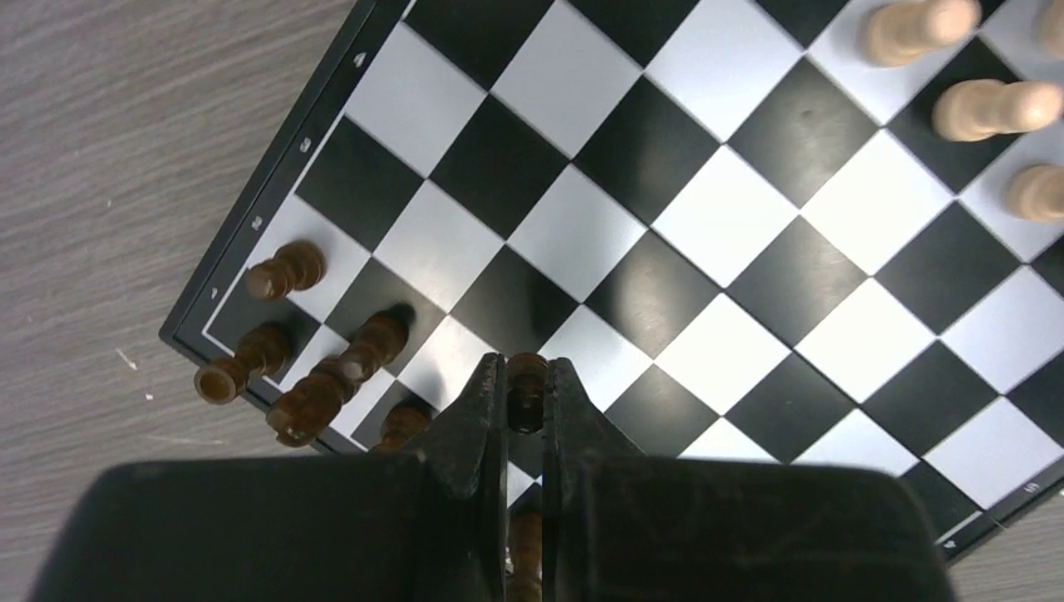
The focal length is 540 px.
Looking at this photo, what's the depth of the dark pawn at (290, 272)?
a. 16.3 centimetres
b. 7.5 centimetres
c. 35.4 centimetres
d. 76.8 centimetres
a
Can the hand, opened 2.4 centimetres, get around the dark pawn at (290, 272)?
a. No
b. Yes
b
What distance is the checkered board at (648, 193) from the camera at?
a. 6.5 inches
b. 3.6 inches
a
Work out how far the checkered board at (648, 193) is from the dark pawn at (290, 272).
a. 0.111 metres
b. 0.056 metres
a
